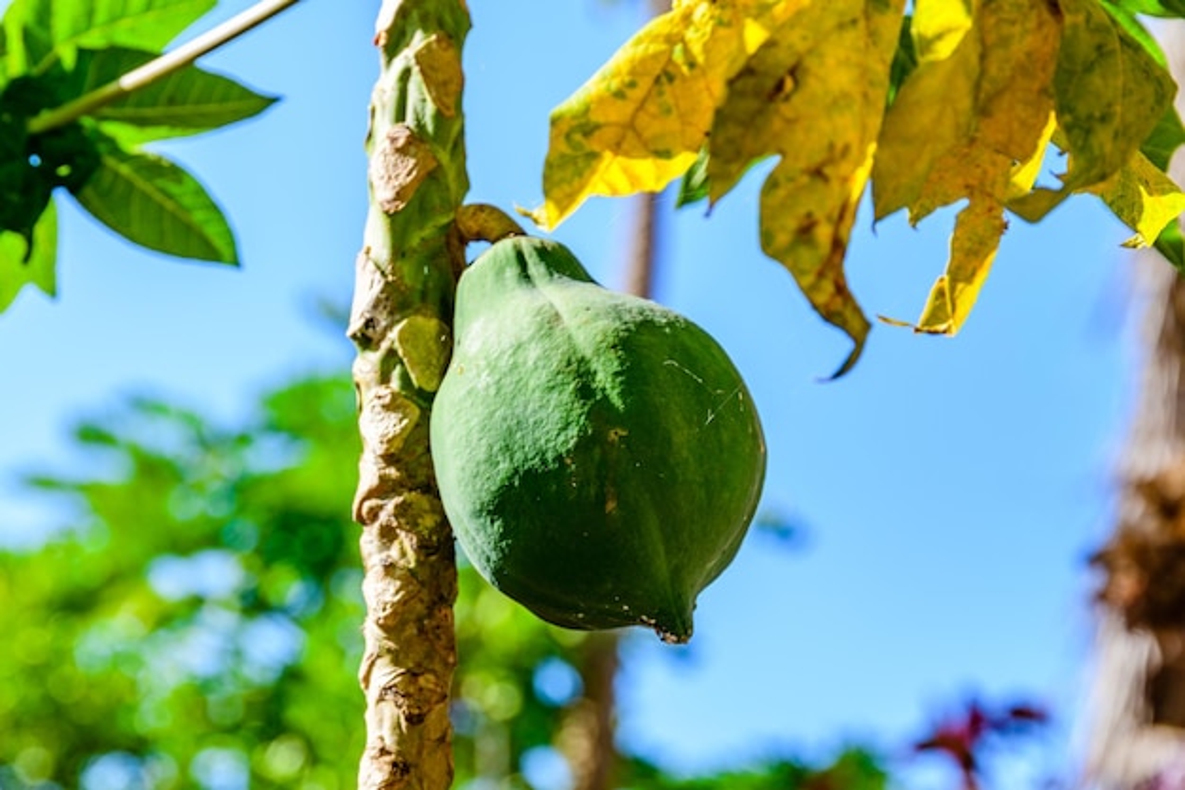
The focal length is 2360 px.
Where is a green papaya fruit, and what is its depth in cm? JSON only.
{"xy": [591, 446], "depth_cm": 92.9}
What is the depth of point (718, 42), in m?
0.972
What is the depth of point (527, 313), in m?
0.989
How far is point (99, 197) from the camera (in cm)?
129.0
